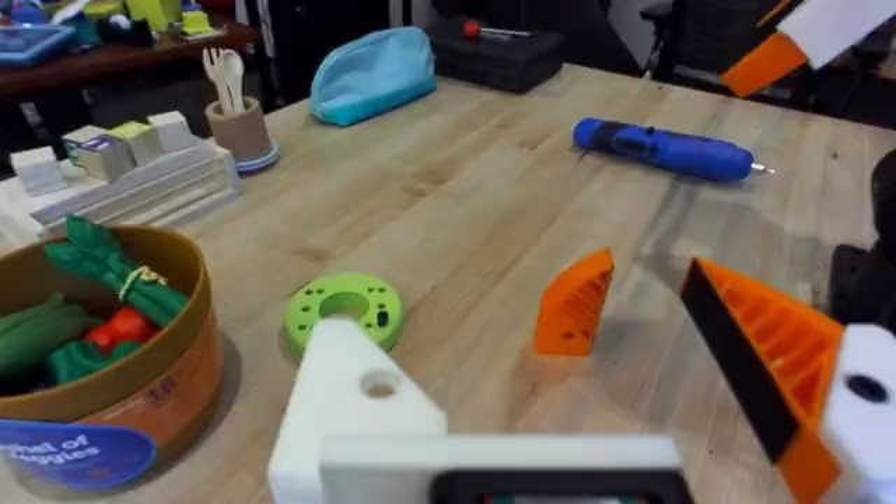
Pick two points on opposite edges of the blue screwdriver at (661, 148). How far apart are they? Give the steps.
Actual size: about 24.5 cm
Endpoints: (573, 131), (773, 171)
Apparent size = sqrt((773 - 573)^2 + (171 - 131)^2) = 204 px
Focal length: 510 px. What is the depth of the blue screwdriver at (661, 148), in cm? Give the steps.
Depth = focal length * actual size / apparent size = 510 * 24.5 / 204 = 61.2 cm
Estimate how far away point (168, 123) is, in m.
0.503
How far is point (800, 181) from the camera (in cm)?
60.8
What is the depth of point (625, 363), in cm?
37.7
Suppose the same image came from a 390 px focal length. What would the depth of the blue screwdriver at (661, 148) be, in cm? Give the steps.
Depth = focal length * actual size / apparent size = 390 * 24.5 / 204 = 46.8 cm
